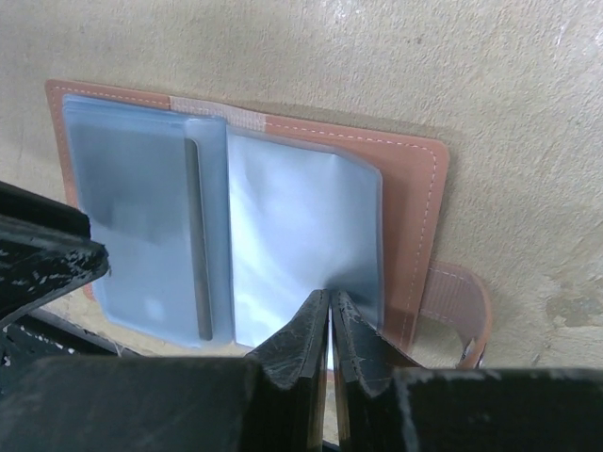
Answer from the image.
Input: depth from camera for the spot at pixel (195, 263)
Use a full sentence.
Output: The distance between the lens and the spot at pixel (195, 263) is 0.162 meters.
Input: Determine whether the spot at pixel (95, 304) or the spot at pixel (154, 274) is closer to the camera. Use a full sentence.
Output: Between the spot at pixel (95, 304) and the spot at pixel (154, 274), the one more in the foreground is the spot at pixel (154, 274).
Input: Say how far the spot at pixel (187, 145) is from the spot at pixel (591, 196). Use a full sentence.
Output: Taking depth into account, the spot at pixel (187, 145) and the spot at pixel (591, 196) are 0.128 meters apart.
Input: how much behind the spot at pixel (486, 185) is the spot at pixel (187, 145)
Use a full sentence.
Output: The range offset of the spot at pixel (187, 145) beyond the spot at pixel (486, 185) is 0.026 meters.
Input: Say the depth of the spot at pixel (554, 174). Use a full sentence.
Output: The distance between the camera and the spot at pixel (554, 174) comes out to 0.110 meters.
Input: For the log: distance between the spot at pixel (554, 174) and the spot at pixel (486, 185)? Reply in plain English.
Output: Straight-line distance, the spot at pixel (554, 174) to the spot at pixel (486, 185): 0.018 meters.
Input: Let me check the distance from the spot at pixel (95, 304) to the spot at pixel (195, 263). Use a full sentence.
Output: distance from the spot at pixel (95, 304) to the spot at pixel (195, 263) is roughly 0.093 meters
